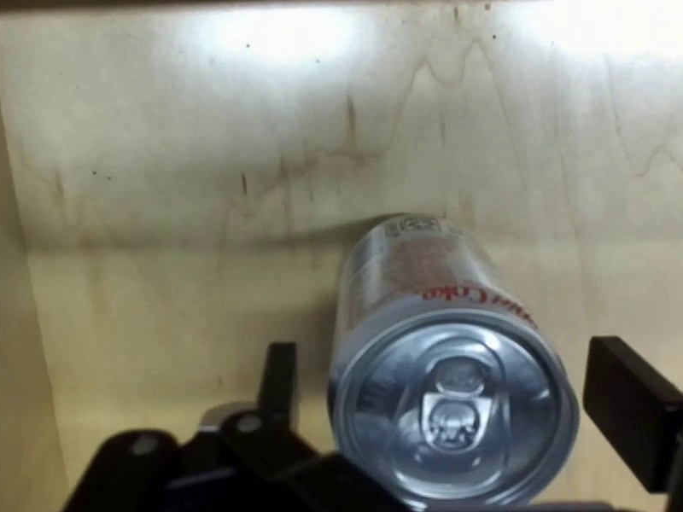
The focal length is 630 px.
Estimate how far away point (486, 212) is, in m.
0.227
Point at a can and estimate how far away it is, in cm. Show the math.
Pixel: (452, 398)
Edge pixels: (337, 444), (526, 311)
Size in pixels = √((526 − 337)² + (444 − 311)²) = 231 px
Real size ≈ 5.3 cm
Distance from the camera = focal length × real size / size in pixels = 630 × 5.3 / 231 = 14.5 cm
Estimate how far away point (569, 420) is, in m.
0.141
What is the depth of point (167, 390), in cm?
25.6
